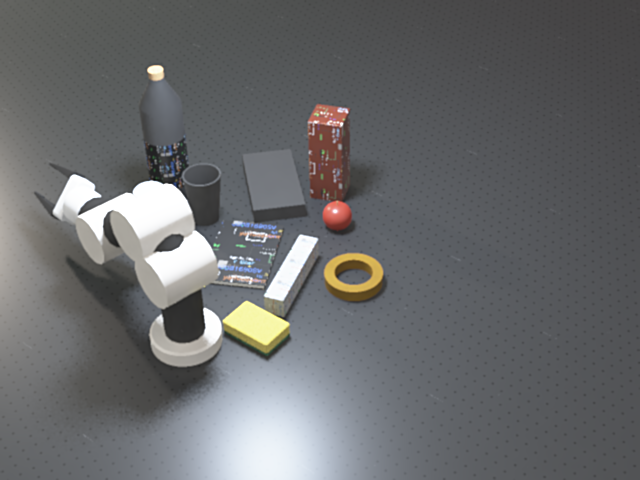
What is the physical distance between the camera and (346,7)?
2991mm

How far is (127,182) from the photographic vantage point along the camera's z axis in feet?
7.76

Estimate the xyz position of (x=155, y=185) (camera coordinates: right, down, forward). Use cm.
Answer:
(-33.6, -11.1, 216.4)

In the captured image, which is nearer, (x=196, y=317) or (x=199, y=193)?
(x=196, y=317)

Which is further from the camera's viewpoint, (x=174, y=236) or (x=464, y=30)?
(x=464, y=30)

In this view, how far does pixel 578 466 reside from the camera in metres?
1.73

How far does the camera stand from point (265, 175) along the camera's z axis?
91.22 inches

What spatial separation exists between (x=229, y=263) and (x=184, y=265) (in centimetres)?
31.9

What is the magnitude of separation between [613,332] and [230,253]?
30.07 inches

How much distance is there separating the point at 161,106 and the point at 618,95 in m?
1.15

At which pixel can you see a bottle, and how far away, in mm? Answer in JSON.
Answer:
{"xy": [163, 132], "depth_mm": 2178}

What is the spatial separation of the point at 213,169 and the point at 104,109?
52.3 centimetres

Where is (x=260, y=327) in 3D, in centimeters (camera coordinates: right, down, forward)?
(-11.0, 16.1, 195.5)

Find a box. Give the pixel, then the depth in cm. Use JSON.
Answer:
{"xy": [329, 152], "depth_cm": 221.6}

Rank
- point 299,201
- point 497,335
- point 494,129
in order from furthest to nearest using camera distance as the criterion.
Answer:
point 494,129 > point 299,201 > point 497,335

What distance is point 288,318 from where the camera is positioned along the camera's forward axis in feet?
6.62

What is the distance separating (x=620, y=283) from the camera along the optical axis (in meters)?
2.07

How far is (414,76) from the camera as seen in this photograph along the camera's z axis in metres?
2.69

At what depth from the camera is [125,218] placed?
1.79m
